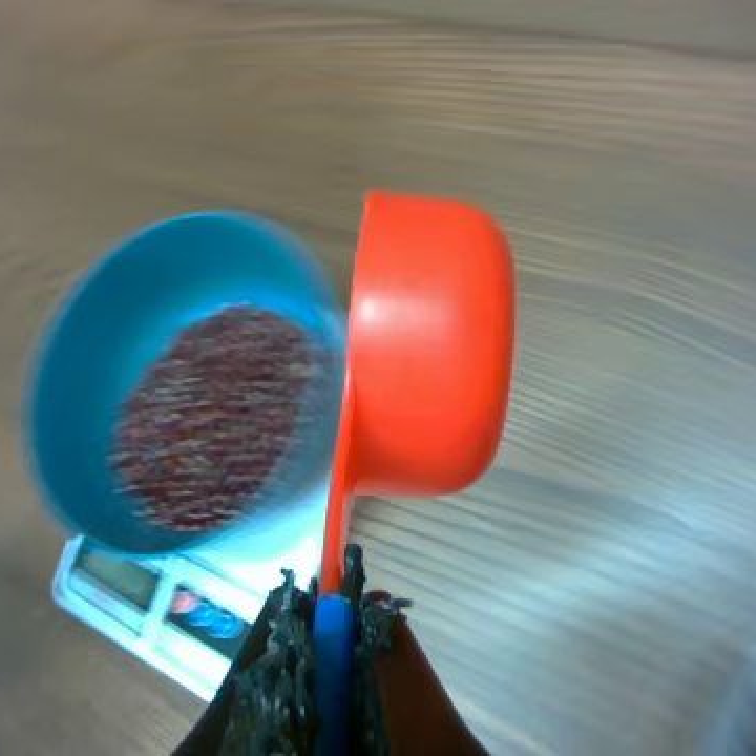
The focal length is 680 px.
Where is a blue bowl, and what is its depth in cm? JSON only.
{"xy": [211, 261], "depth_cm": 36.6}
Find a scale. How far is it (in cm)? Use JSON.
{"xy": [173, 605], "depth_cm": 37.2}
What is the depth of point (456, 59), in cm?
44.5
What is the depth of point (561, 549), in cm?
32.9
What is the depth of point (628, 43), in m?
0.402
